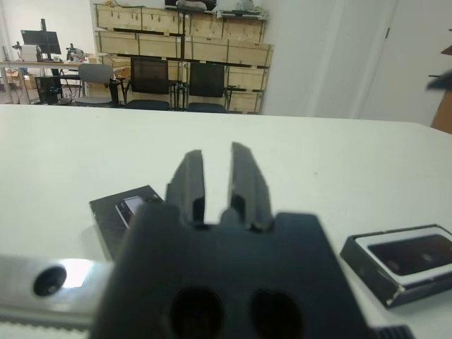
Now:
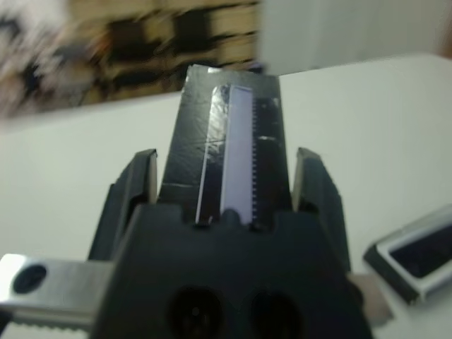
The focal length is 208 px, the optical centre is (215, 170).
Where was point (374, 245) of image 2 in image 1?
[353, 238]
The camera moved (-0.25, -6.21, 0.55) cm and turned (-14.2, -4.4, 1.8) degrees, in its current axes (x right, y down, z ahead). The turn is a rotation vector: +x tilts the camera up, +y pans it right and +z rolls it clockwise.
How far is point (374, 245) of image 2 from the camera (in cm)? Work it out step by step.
In image 1: (353, 238)
Lens distortion: small
Without the rotation = (353, 238) rotated by (14.2, 4.4, -1.8) degrees = (371, 182)
Disparity in y = 182 - 245 = -63 px
Pixels from centre = 182 - 170 = 12 px
Depth = (focal length * move down - pixels from centre * move ahead) / disparity = (208 * (-6.21) - 12 * 0.55) / (-63) = (-1291.68 - 6.6) / (-63) = -1298.28 / (-63) = 20.6 cm
